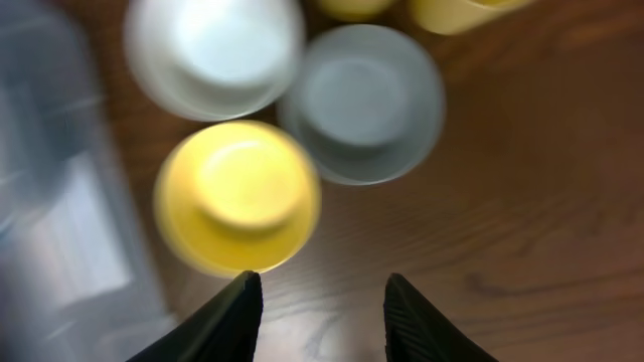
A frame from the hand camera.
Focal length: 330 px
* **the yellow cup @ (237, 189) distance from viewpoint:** 0.29m
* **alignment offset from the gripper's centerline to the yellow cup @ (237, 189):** left 0.07m, then down 0.06m
